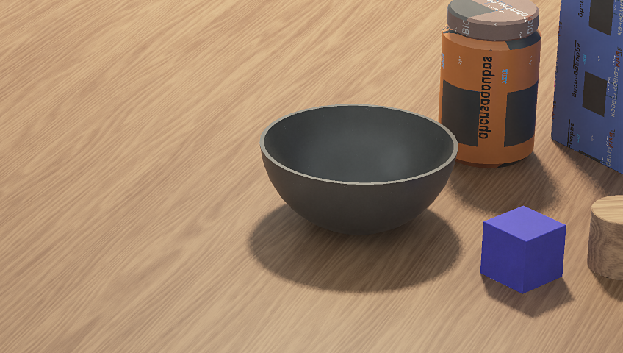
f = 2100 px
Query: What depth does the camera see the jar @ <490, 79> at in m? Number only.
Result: 1.51
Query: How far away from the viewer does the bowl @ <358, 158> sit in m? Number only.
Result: 1.50
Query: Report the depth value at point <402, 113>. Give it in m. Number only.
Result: 1.49
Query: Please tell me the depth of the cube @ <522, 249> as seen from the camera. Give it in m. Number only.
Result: 1.35
